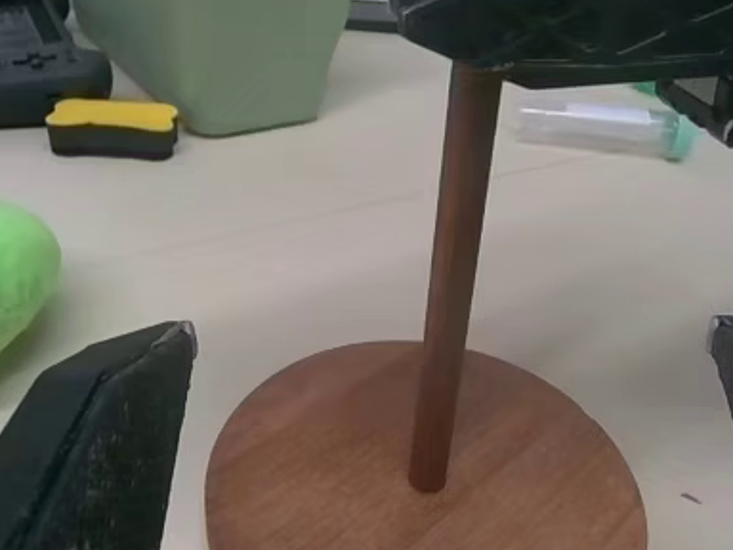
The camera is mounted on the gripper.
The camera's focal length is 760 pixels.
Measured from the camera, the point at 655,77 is 0.152 m away.
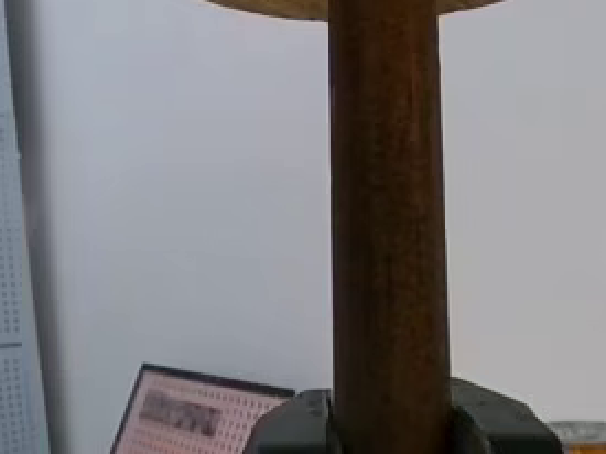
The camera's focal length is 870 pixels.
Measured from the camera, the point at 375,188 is 0.087 m away.
